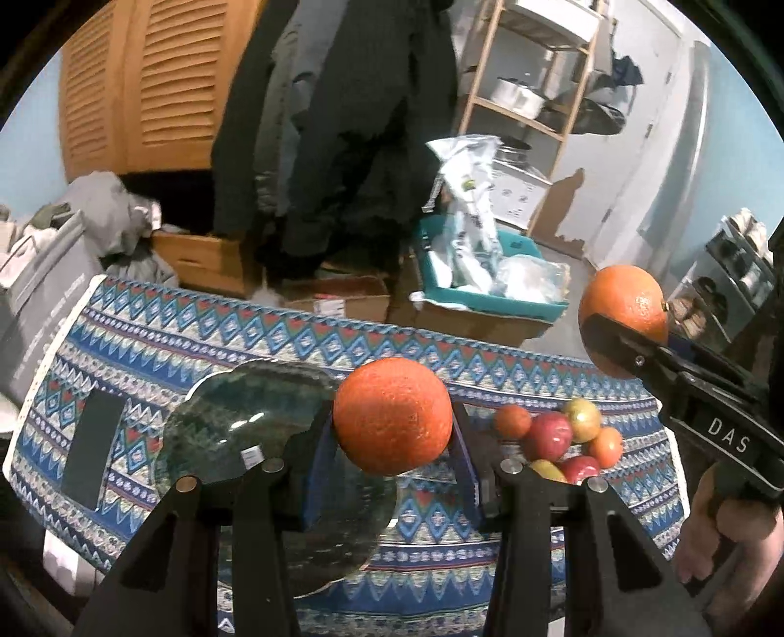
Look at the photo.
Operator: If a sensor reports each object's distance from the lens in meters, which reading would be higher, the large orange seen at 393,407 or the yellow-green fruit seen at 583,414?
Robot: The yellow-green fruit.
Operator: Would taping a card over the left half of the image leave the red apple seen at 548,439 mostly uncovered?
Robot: Yes.
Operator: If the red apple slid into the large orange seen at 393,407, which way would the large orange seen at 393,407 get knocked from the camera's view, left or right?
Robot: Left.
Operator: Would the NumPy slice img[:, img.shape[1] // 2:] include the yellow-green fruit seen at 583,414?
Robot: Yes.
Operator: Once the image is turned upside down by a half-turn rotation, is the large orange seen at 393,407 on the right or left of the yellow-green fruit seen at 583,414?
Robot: Right.
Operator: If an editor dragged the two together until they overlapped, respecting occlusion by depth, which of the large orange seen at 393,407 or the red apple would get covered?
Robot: The red apple.
